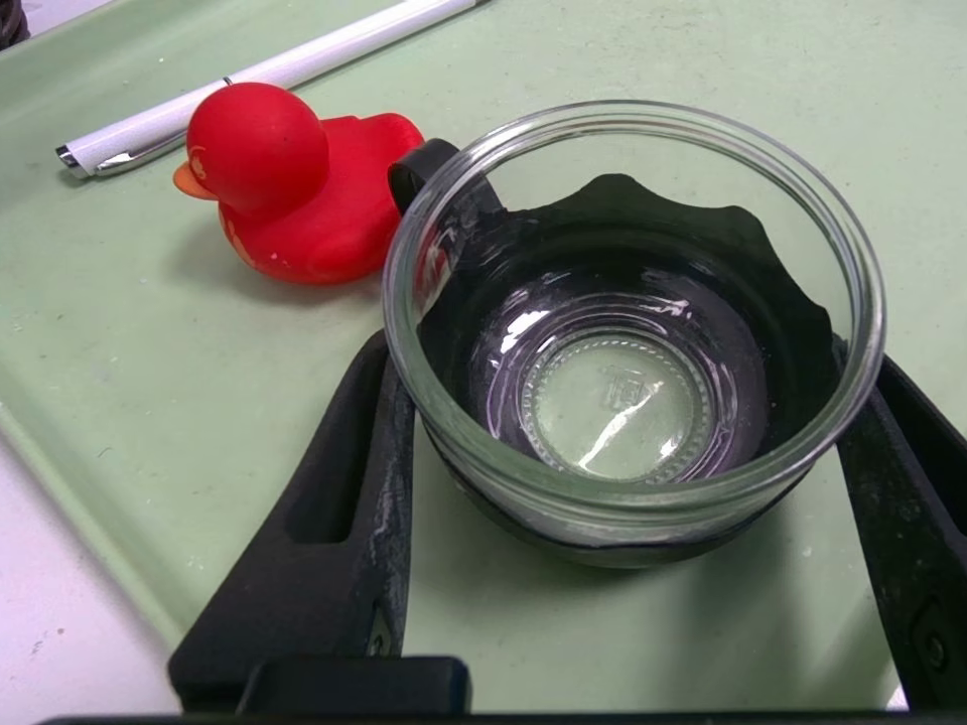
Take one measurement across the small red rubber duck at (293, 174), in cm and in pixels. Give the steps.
Real span: about 3.7 cm
Opposite edges: (264, 272), (312, 111)
Apparent span = sqrt((312 - 264)^2 + (272 - 111)^2) = 168 px
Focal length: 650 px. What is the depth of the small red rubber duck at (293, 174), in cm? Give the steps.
Distance = focal length * real span / apparent span = 650 * 3.7 / 168 = 14.3 cm
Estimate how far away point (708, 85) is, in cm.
19.6
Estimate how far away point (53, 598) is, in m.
0.12
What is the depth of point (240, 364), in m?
0.15
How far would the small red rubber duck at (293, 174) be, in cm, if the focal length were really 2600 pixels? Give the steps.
Distance = focal length * real span / apparent span = 2600 * 3.7 / 168 = 57.3 cm
